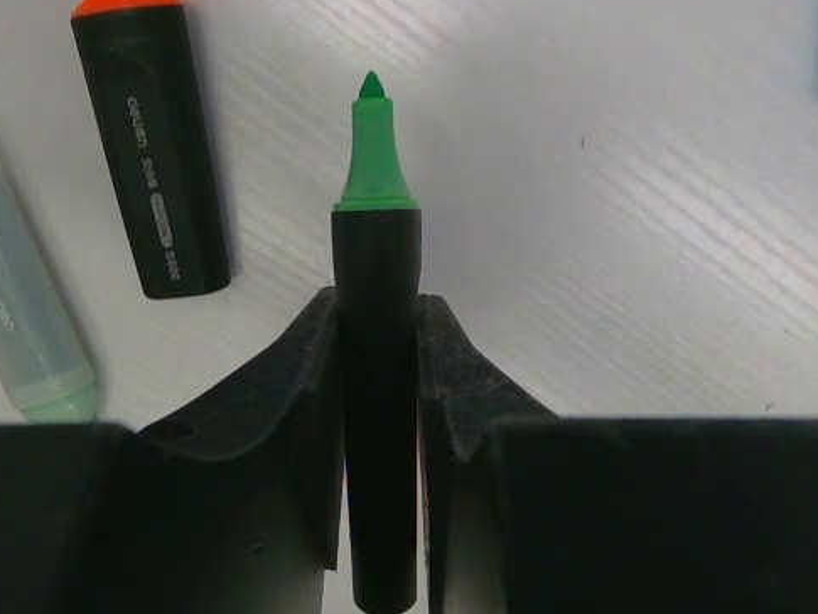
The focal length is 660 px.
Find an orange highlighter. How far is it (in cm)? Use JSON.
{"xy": [130, 29], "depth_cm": 15.4}
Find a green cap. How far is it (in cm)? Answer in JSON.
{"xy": [375, 188], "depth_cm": 12.0}
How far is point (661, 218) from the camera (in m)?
0.172
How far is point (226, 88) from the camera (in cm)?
17.1
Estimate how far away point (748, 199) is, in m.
0.170
